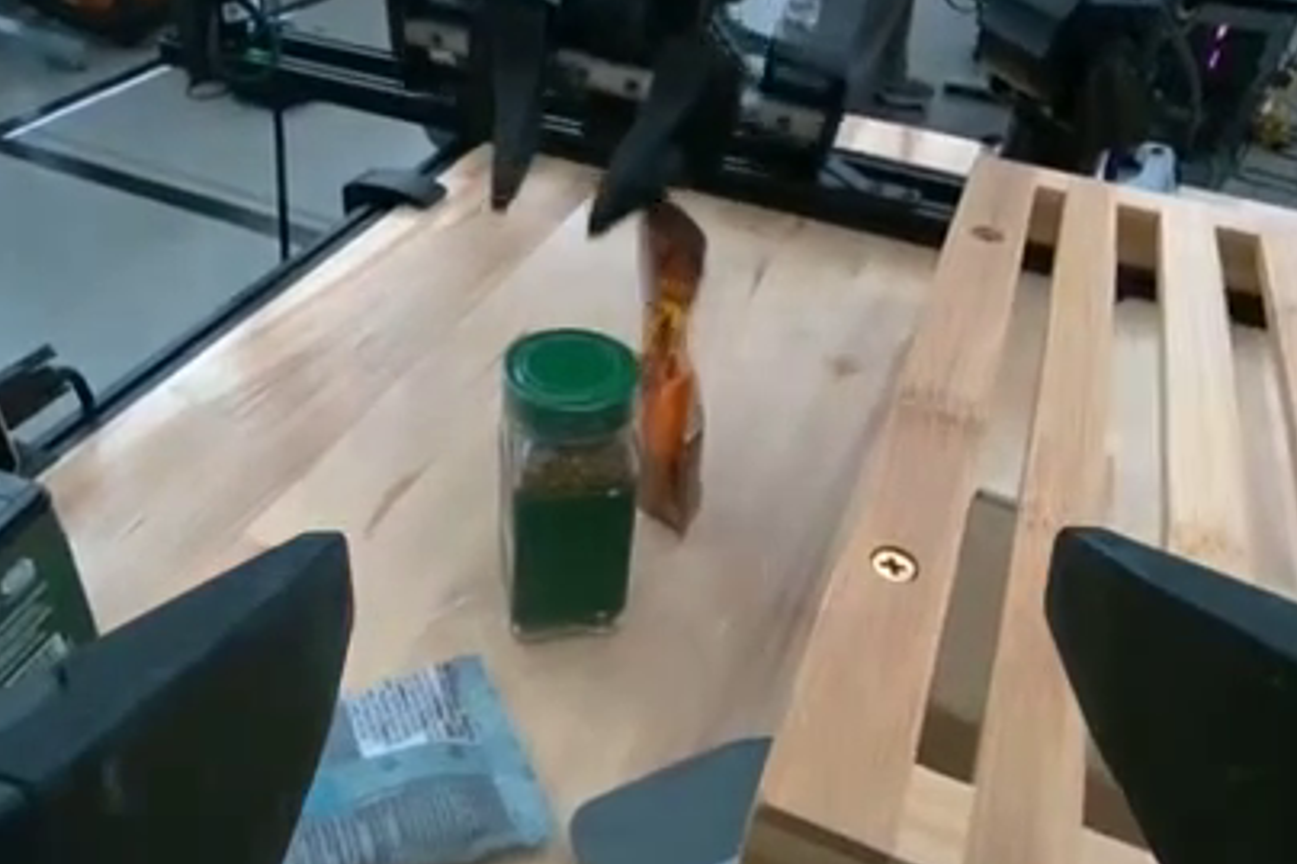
> The green-lidded jar — how wide is it in reality in centimetres?
Edge to edge, the green-lidded jar spans 4.4 cm.
